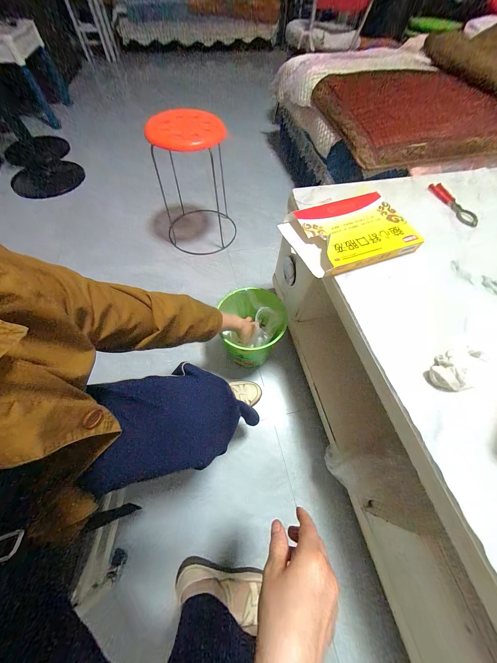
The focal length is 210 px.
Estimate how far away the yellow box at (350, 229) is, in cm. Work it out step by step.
Edge pixels: (278, 226), (423, 241)
Physical span across the view ≈ 33.3 cm
Span in pixels = √((423 − 278)² + (241 − 226)²) = 146 px
Distance from the camera = focal length × physical span / span in pixels = 210 × 33.3 / 146 = 47.9 cm
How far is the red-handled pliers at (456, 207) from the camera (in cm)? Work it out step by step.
Edge pixels: (430, 184), (476, 226)
Physical span across the view ≈ 16.6 cm
Span in pixels = √((476 − 430)² + (226 − 184)²) = 62 px
Distance from the camera = focal length × physical span / span in pixels = 210 × 16.6 / 62 = 56.2 cm
